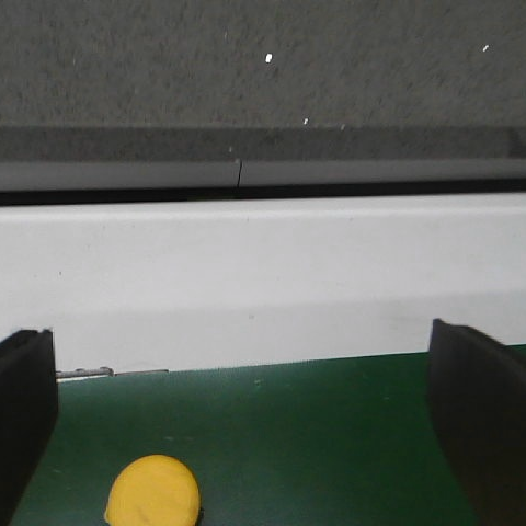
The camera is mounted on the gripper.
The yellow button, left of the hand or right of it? left
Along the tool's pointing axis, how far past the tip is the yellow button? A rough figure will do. 11 cm
